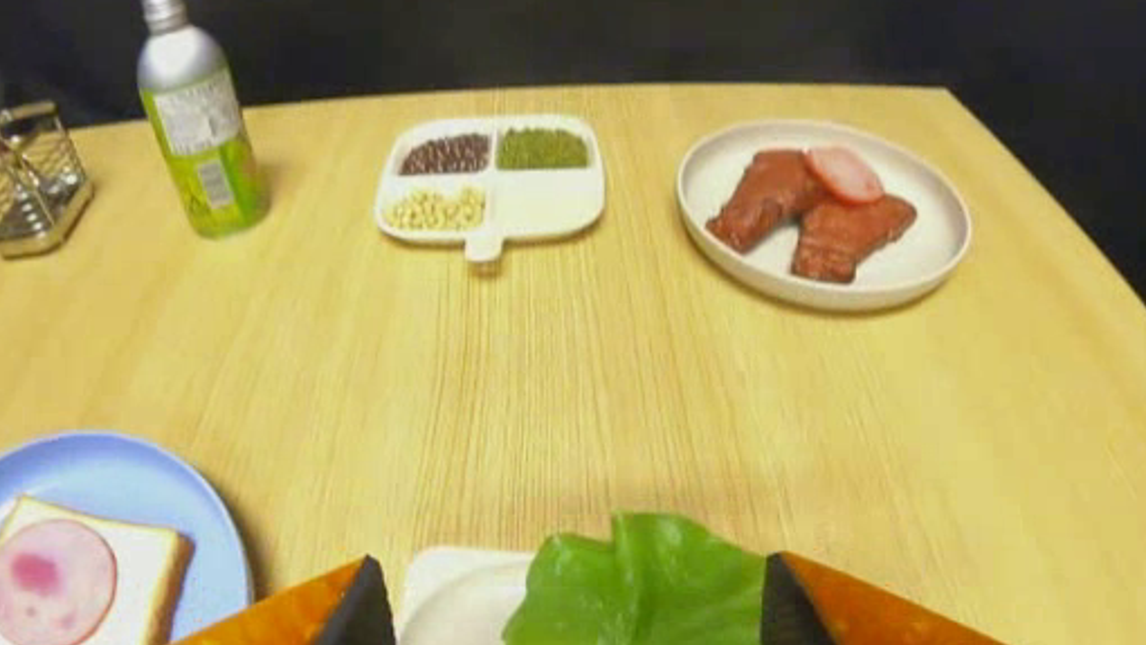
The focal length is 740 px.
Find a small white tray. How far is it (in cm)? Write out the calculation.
Pixel: (535, 203)
Opposite edges: (375, 195), (606, 183)
Span in the image = sqrt((606 - 375)^2 + (195 - 183)^2) = 231 px
Real span ≈ 16.3 cm
Distance from the camera = focal length * real span / span in the image = 740 * 16.3 / 231 = 52.2 cm
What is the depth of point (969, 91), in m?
0.696
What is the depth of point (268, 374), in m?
0.383
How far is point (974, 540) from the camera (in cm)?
27.6
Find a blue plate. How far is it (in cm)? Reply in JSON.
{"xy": [97, 473], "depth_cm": 29.8}
